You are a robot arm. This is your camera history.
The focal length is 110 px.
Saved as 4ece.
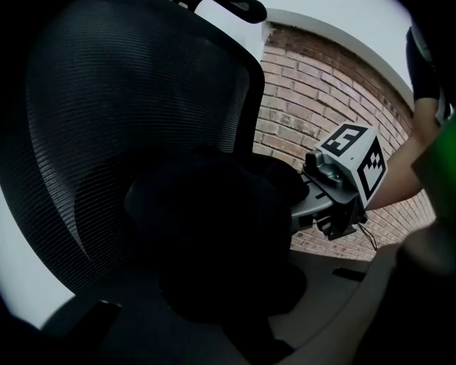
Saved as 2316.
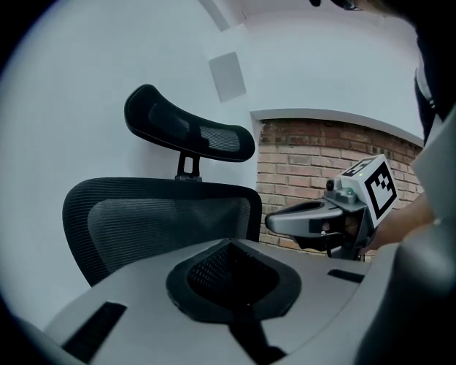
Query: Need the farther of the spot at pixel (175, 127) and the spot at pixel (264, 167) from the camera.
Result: spot at pixel (264, 167)
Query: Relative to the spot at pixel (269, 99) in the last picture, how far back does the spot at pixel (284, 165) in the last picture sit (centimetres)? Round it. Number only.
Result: 12
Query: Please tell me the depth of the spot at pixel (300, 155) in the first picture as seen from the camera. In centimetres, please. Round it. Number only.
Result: 48
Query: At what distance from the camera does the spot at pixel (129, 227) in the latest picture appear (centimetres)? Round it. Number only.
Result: 17
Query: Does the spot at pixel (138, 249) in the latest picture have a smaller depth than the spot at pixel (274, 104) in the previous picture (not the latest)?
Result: Yes.
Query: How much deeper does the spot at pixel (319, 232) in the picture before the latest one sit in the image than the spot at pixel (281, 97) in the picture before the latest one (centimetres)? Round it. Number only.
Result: 17
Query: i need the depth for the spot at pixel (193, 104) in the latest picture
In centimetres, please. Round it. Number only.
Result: 37
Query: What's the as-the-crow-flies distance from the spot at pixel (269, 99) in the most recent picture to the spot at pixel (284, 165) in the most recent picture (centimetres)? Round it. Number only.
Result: 36
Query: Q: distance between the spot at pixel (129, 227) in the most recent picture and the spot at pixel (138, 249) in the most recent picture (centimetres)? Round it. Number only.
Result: 5
